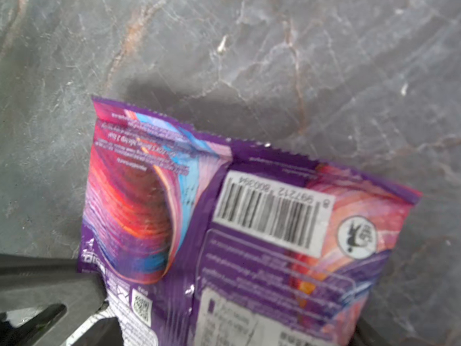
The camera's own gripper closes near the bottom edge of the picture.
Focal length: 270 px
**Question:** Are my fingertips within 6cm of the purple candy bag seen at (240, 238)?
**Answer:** Yep.

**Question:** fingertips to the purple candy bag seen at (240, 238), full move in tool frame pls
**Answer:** Right 0.3cm / up 3.4cm / forward 0.9cm.

